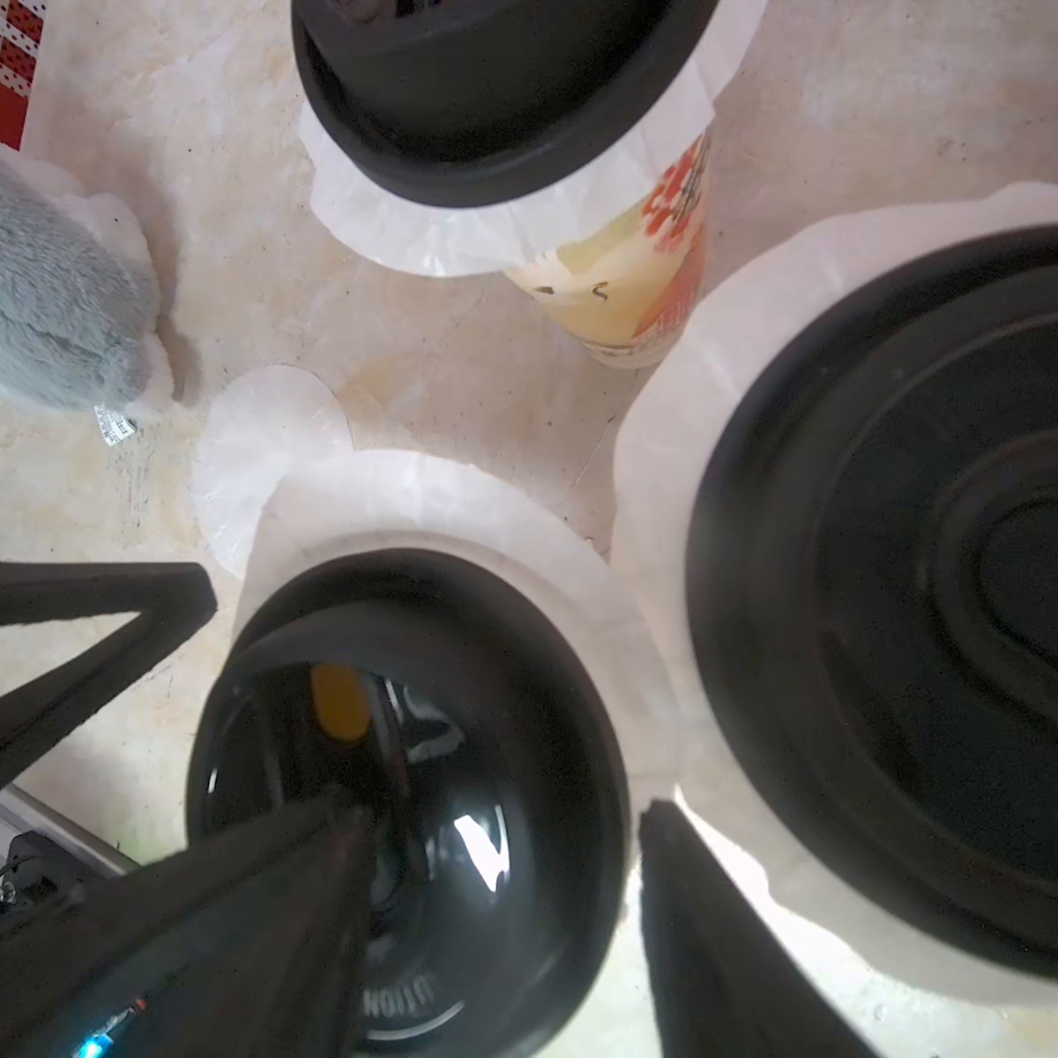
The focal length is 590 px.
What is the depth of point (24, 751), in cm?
13.9
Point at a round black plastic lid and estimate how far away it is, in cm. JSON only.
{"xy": [485, 765], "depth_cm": 9.2}
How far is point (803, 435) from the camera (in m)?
0.077
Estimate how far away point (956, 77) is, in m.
0.236
